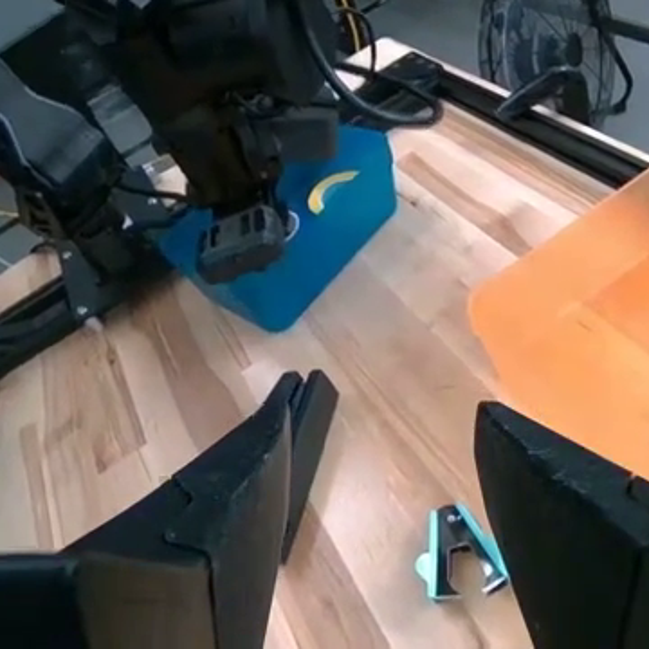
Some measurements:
Operator: If things can only be pushed rightward in the camera's view, which of the black stapler at pixel [310, 442] or the teal clip at pixel [466, 552] should be pushed to widen the gap between them?
Robot: the teal clip
Operator: From the camera's view, which side of the gripper is the teal clip at pixel [466, 552] not on, right or left?
Robot: left
